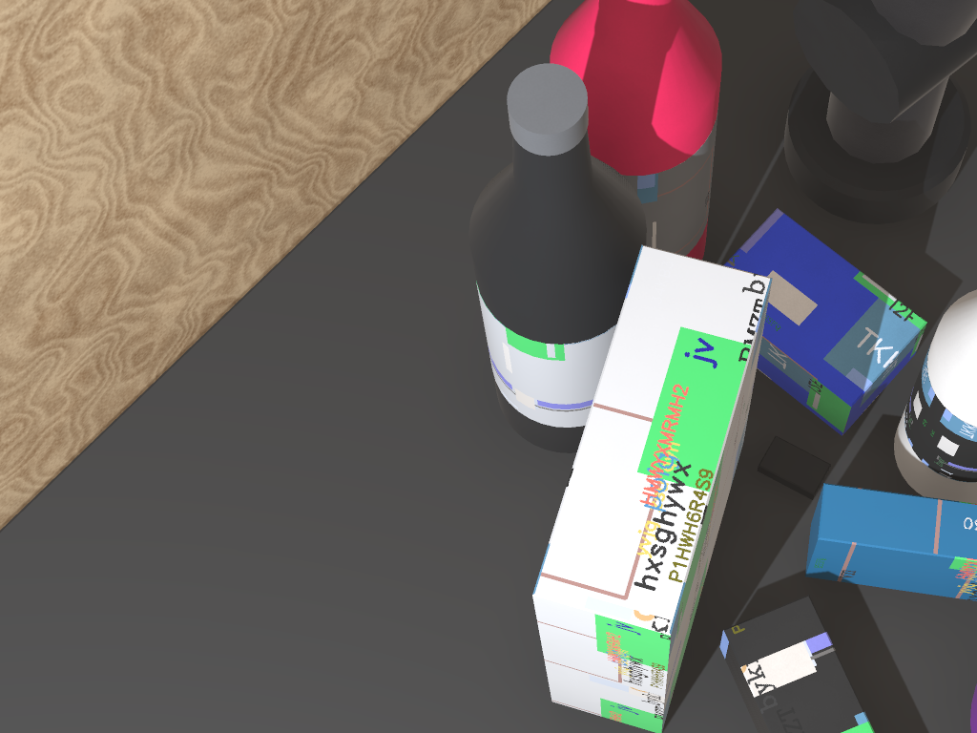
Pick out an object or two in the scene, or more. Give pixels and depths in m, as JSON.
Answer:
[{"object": "bottle", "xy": [552, 260], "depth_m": 0.781}]

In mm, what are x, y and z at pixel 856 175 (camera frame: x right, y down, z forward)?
(189, -98, 982)

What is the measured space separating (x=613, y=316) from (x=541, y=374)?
2.45 inches

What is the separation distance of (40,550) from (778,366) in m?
0.39

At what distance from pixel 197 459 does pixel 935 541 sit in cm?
37.4

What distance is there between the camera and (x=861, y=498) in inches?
34.87

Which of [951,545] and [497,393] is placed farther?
[497,393]

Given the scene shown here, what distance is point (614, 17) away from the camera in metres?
0.78

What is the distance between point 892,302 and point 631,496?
0.26 meters

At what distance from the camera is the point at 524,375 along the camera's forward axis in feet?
2.90

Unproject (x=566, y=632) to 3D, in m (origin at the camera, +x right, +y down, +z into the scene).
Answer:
(0.032, 0.108, 0.777)

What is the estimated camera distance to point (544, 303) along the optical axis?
2.622ft

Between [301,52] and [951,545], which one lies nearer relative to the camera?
[951,545]

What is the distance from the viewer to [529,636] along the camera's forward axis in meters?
0.94

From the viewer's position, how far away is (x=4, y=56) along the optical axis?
966 mm

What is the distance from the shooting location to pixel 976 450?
0.87 m

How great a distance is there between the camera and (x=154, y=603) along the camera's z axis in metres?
0.96
